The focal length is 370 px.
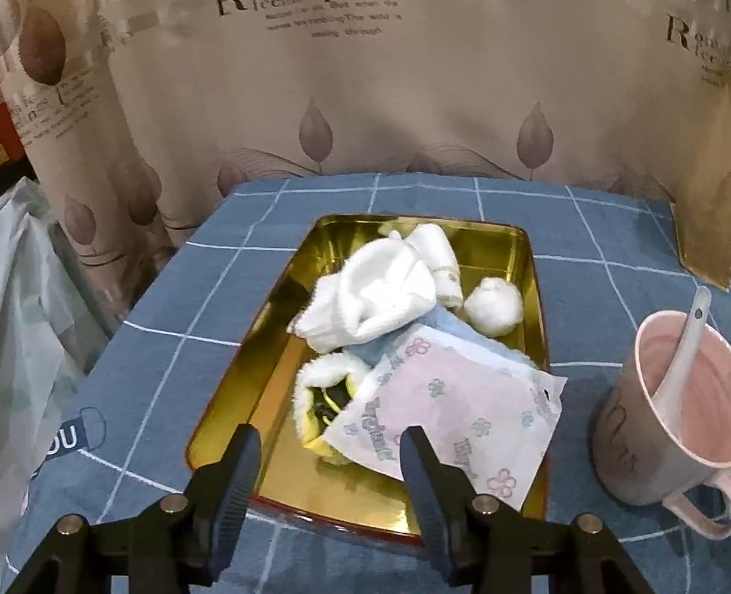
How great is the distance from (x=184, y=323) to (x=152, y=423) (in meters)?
0.100

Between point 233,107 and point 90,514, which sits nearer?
point 90,514

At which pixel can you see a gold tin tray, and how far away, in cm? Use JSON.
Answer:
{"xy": [252, 377], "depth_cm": 22.2}

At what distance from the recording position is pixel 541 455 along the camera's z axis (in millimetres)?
140

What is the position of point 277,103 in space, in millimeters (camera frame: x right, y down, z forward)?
(-107, -255, 420)

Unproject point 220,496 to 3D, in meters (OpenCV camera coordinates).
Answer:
(-0.033, 0.046, 0.071)

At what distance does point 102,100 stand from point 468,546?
0.656m

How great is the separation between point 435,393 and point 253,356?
0.386 feet

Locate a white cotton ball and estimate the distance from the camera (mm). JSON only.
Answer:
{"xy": [494, 305], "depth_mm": 237}

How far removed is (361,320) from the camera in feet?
0.600

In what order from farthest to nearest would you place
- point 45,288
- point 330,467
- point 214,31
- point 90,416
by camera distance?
1. point 45,288
2. point 214,31
3. point 90,416
4. point 330,467

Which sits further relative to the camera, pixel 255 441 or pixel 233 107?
pixel 233 107

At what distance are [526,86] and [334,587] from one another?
0.499m

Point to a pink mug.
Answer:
(688,419)

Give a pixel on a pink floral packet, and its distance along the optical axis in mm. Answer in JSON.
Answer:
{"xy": [455, 425], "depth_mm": 155}

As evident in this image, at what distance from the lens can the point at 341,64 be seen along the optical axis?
37.0cm

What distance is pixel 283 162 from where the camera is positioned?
49.0 centimetres

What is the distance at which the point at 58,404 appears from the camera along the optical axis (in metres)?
0.453

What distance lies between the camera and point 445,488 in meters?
0.080

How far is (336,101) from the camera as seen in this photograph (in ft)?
1.343

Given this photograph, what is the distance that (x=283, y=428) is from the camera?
218mm

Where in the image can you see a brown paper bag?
(723, 222)
